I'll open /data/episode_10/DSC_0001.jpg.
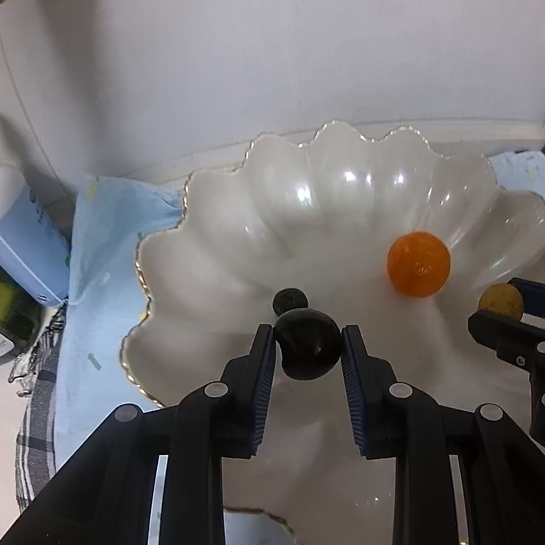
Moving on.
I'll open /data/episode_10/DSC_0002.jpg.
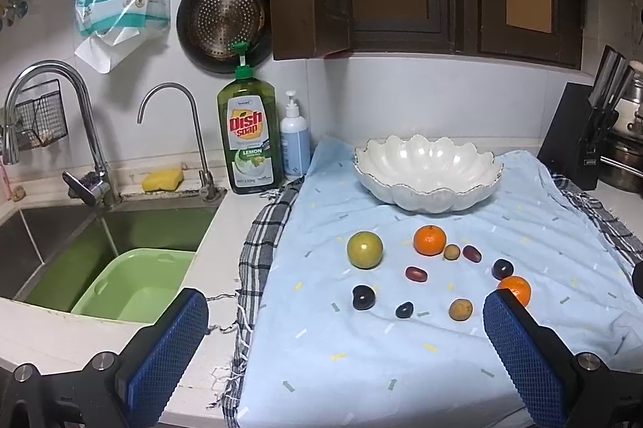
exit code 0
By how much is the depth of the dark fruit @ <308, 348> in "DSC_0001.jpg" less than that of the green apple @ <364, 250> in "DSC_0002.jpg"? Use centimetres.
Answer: 31.5 cm
